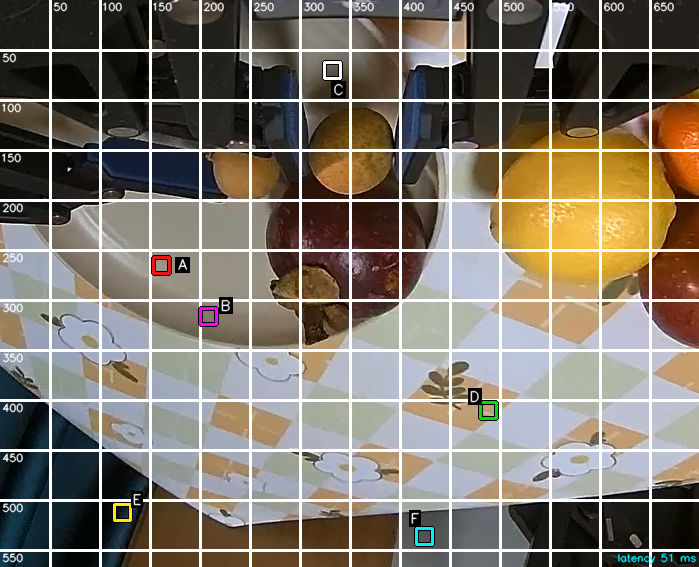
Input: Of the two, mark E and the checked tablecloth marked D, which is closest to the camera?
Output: The checked tablecloth marked D is closer to the camera.
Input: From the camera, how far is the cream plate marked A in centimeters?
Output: Around 24.9 centimetres.
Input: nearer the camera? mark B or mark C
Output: Mark C is in front.
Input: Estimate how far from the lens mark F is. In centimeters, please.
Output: About 108.9 centimetres from the camera.
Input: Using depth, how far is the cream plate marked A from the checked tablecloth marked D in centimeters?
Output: It comes to 19.4 centimetres.
